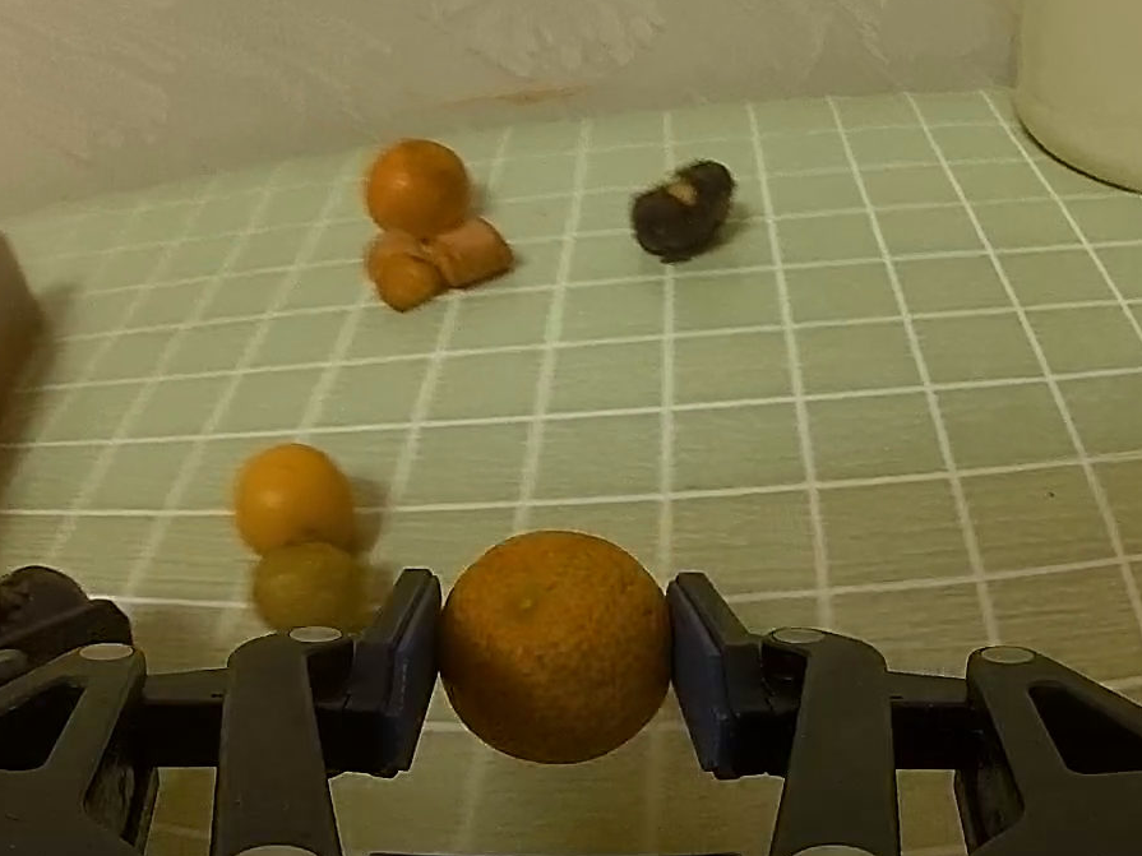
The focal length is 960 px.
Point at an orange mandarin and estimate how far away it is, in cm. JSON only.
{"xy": [558, 646], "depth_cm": 12.0}
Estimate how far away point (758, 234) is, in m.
0.339
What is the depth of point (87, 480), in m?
0.296
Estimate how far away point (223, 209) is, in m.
0.439
